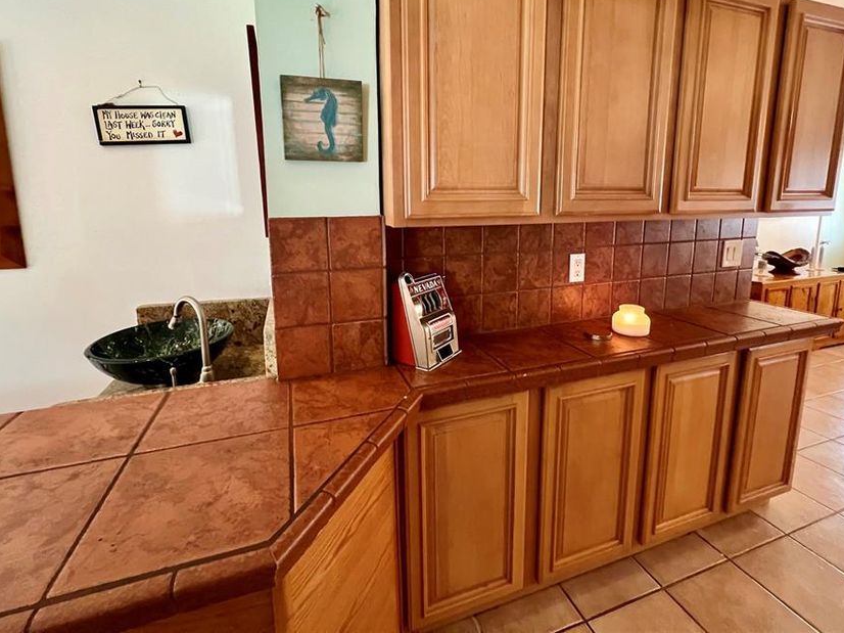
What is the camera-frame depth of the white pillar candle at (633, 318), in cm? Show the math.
Edge pixels: (611, 320), (651, 320)
Actual size across the view ≈ 15.4 cm
Size in the image = 651 − 611 = 40 px
Focal length ≈ 400 px
Depth = focal length × actual size ÷ size in the image = 400 × 15.4 ÷ 40 = 154.0 cm
